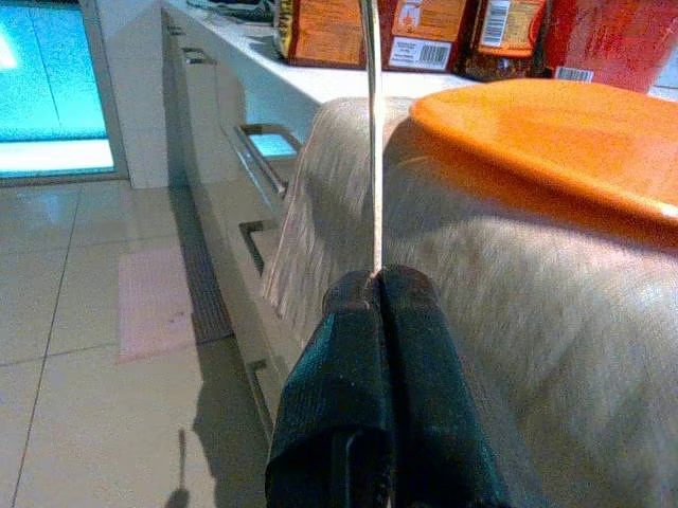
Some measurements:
Pixel x=60, y=417 and pixel x=356, y=120: which one is nearer to the camera? pixel x=356, y=120
Is pixel x=302, y=295 at less than 0.2 metres from the camera? Write 1 for yes and 0 for no. 0
Which is nearest the camera out of pixel x=663, y=210 and pixel x=625, y=58? pixel x=663, y=210
